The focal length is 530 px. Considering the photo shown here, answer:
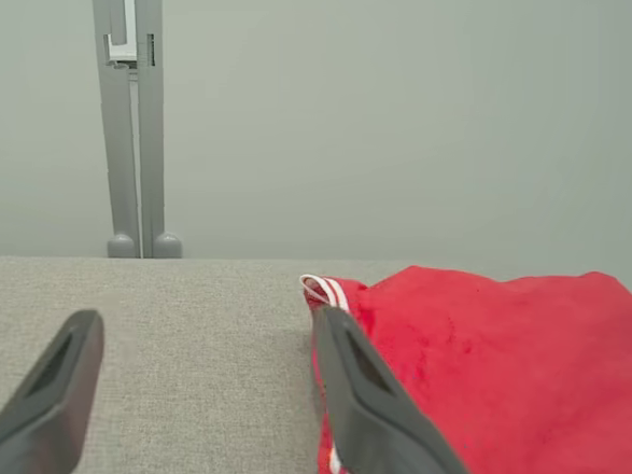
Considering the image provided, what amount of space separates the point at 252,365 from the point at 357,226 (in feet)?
1.562

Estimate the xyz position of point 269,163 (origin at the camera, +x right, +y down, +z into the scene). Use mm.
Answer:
(-62, -97, 720)

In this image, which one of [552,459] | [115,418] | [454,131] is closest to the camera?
[552,459]

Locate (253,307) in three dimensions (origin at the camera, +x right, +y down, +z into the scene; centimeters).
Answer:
(-4.6, 5.2, 39.5)

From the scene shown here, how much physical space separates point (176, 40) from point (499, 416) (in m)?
0.541

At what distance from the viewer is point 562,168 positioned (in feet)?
2.632

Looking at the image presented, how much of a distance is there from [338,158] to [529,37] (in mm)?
252

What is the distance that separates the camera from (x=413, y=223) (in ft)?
2.641

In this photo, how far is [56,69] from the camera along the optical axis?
0.604 meters

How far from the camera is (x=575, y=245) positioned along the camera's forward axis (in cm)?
86.6

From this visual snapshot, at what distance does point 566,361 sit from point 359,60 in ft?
1.572

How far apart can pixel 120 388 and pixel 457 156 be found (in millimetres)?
588

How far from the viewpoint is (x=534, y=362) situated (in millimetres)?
290

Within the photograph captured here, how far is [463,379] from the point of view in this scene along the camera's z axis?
0.914 ft

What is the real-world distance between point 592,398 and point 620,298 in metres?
0.096

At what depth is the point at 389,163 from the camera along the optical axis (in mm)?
753

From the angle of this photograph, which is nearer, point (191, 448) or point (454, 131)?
point (191, 448)

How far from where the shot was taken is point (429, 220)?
0.805 m

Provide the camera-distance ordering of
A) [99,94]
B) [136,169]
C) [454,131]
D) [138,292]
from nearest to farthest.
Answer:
[138,292] → [99,94] → [136,169] → [454,131]

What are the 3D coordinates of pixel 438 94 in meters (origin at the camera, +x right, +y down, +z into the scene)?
(0.144, -0.173, 0.721)

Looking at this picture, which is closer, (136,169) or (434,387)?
(434,387)

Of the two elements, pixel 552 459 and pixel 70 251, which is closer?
pixel 552 459

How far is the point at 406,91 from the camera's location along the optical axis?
0.712 m
